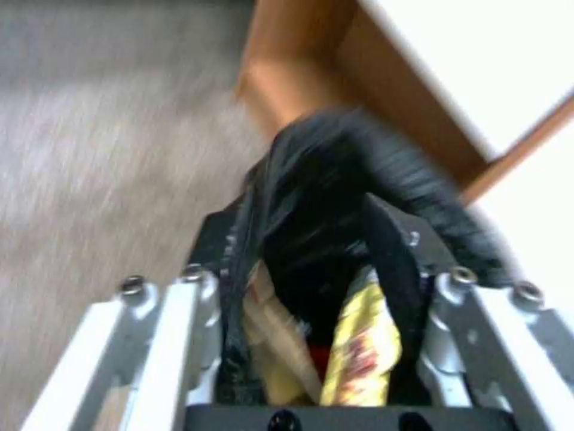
| point x=77, y=48 vs point x=371, y=96 farther | point x=371, y=96 |
| depth order point x=130, y=225 vs point x=191, y=155 - farther | point x=191, y=155 |
| farther item, point x=8, y=201 vs point x=441, y=142 | point x=441, y=142 |
| point x=198, y=77 depth from viewpoint | 59.1 cm |
| true distance point x=8, y=201 to point x=198, y=77 | 35.0 cm |
